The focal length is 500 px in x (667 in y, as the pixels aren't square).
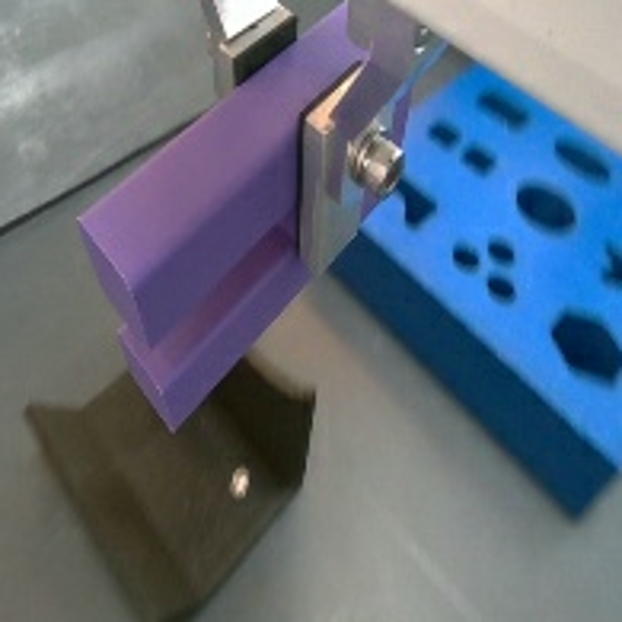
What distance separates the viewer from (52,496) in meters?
0.275

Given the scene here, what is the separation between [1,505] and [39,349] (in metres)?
0.085

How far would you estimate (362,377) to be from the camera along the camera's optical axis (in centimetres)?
34.3

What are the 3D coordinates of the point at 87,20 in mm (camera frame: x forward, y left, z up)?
(413, 194, 190)

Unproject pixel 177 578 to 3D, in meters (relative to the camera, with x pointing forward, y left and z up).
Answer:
(0.250, 0.069, -0.103)

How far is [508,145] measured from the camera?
1.355ft

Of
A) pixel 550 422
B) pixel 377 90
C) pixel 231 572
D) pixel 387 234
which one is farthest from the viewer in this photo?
pixel 387 234

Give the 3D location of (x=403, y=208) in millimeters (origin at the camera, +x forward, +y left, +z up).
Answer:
(359, -65, 54)

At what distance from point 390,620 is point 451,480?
7.7cm

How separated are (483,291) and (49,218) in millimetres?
331

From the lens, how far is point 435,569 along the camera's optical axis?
0.926ft

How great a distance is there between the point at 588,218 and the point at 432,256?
0.128m

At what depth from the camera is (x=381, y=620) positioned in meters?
0.265

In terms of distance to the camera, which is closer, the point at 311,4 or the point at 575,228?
the point at 575,228

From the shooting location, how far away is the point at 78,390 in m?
0.311

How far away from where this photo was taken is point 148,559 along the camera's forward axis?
24.2 centimetres

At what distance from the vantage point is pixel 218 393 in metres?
0.313

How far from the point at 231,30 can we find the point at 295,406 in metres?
0.145

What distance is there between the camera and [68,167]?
0.399 meters

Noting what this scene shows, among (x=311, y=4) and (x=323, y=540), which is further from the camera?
(x=311, y=4)

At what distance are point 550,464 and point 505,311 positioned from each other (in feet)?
0.235

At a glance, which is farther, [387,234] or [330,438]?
[387,234]

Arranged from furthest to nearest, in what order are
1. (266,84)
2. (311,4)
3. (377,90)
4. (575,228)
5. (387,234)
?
(311,4) > (575,228) > (387,234) > (266,84) > (377,90)
